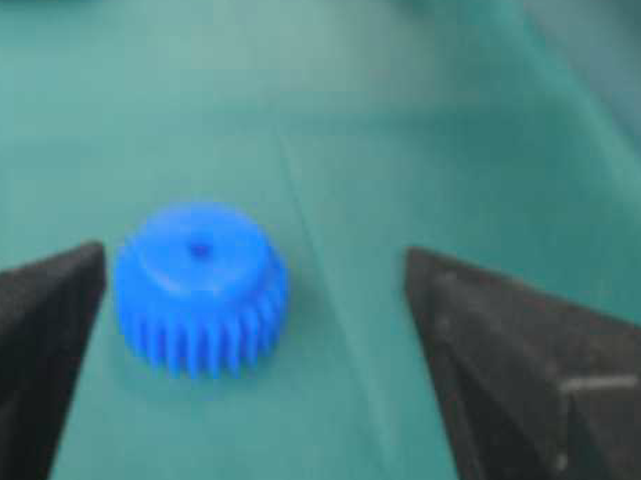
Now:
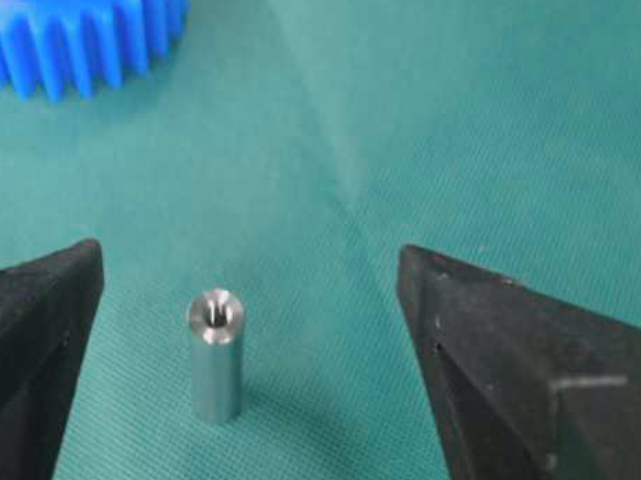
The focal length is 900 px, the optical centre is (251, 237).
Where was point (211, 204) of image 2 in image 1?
[295, 460]
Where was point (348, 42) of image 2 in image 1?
[391, 356]
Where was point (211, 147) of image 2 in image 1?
[296, 421]
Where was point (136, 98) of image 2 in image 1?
[247, 384]
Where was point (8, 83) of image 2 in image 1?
[164, 367]
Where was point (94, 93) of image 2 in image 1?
[220, 378]
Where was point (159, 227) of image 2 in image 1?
[260, 474]
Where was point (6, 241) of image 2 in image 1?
[160, 474]
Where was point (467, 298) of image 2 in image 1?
on the gripper
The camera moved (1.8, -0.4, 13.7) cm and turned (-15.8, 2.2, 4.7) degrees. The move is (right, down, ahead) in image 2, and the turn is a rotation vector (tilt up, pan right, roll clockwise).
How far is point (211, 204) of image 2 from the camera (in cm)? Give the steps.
Same point in image 1: (295, 460)
Lens distortion: small
Corrected for the turn = (295, 460) rotated by (15.8, -2.2, -4.7) degrees = (267, 205)
Shift in x = 267 − 211 = 56 px
Pixels from centre = 267 − 251 = 16 px
Depth = (focal length × move right − pixels from centre × move ahead) ÷ shift = (900 × 1.8 − 16 × 13.7) ÷ 56 = (1620 − 219.2) ÷ 56 = 1400.8 ÷ 56 = 25.0 cm
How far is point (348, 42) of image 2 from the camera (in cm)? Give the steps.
Same point in image 1: (391, 356)
Lens distortion: small
Corrected for the turn = (391, 356) rotated by (15.8, -2.2, -4.7) degrees = (355, 96)
Shift in y = 96 − 42 = 54 px
Pixels from centre = 96 − 237 = -141 px
Depth = (focal length × move down − pixels from centre × move ahead) ÷ shift = (900 × (-0.4) − (-141) × 13.7) ÷ 54 = (-360 − (-1931.7)) ÷ 54 = 1571.7 ÷ 54 = 29.1 cm
